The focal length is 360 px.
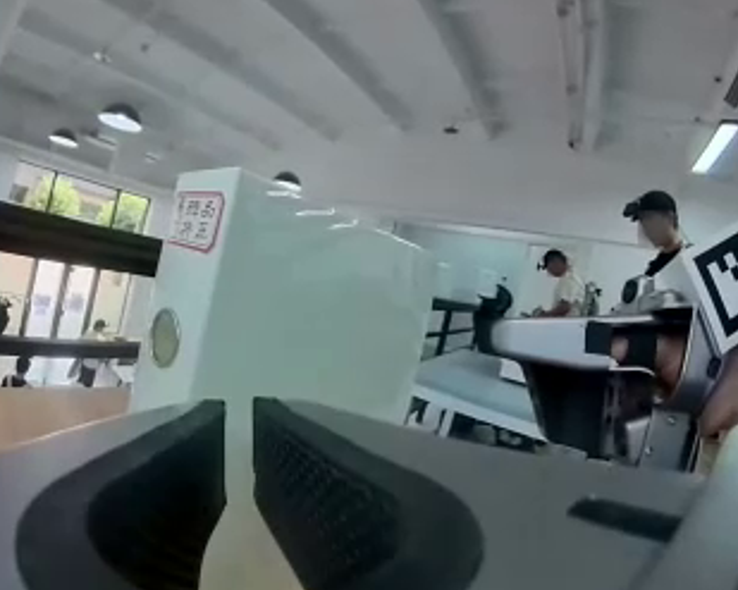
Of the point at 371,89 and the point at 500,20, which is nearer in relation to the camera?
the point at 500,20

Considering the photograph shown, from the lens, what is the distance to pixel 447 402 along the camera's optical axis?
132.8 centimetres

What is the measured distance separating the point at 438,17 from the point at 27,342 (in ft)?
13.270

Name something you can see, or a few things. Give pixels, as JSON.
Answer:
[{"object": "box", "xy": [302, 299]}]

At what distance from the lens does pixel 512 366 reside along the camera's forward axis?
1.599m

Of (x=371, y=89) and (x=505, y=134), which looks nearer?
(x=371, y=89)

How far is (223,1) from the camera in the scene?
3.008m

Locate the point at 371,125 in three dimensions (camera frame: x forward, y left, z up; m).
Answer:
(6.317, -0.175, 3.065)

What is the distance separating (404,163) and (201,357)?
263.68 inches

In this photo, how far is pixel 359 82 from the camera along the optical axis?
4.580 m

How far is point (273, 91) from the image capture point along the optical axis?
200.39 inches

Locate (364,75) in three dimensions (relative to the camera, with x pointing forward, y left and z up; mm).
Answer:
(4600, -96, 3038)

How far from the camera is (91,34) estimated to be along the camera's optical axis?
317.2cm

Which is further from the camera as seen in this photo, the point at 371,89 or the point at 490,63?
the point at 371,89

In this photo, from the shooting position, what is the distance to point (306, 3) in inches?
125.52

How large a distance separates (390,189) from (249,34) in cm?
366.5

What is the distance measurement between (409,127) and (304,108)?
189.9cm

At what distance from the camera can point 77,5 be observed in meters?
2.512
